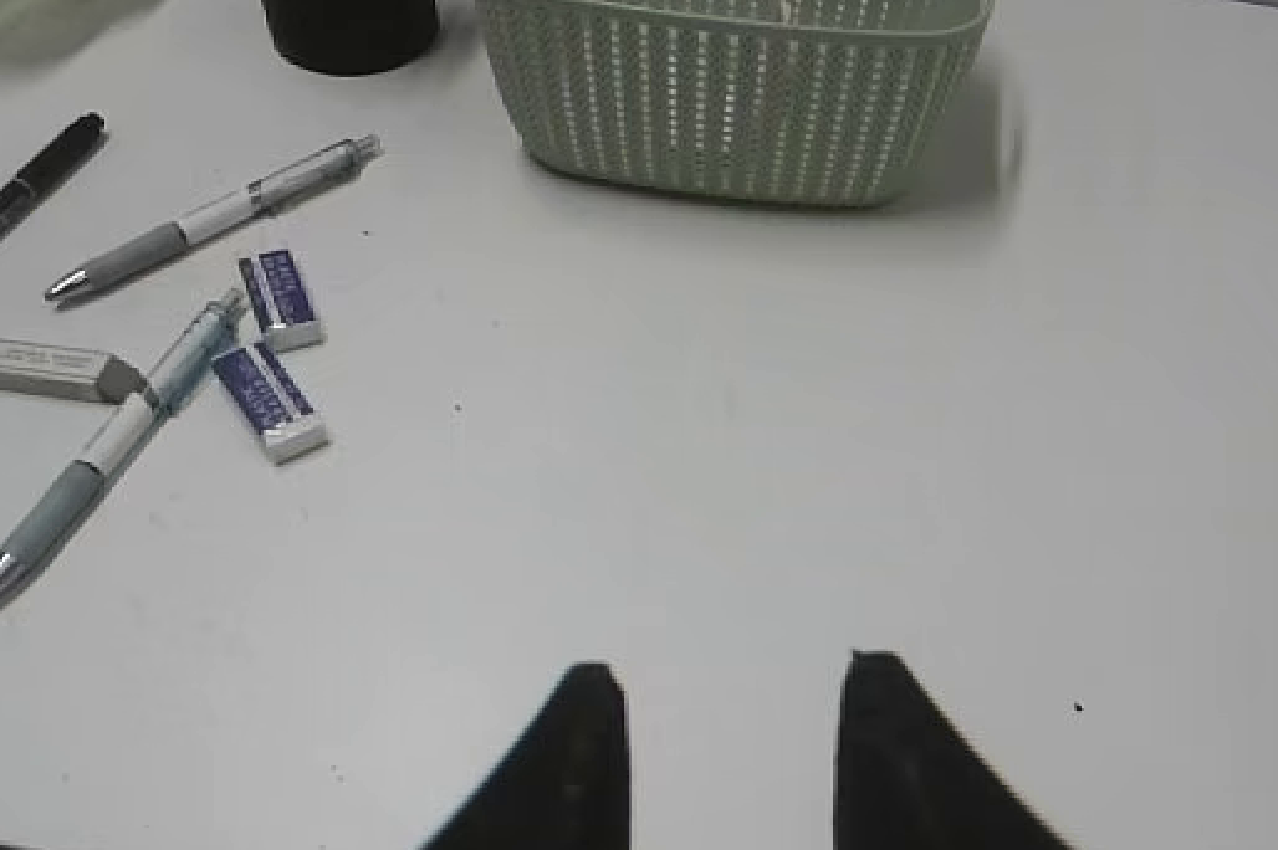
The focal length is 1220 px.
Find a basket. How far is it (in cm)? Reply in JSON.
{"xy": [759, 75], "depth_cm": 46.2}
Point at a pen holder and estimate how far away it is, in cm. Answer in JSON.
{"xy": [344, 11], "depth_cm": 54.2}
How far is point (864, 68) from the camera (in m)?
0.46
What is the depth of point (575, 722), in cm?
10.2
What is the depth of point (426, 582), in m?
0.39
